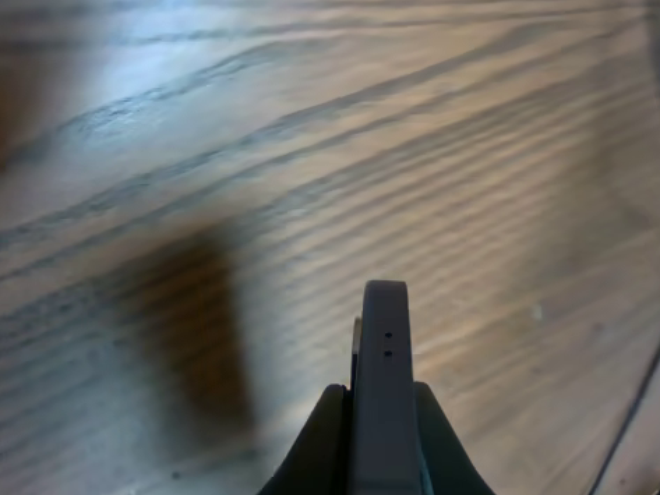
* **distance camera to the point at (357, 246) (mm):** 157
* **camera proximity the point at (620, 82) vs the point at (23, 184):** point at (23, 184)
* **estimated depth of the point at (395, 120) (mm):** 148
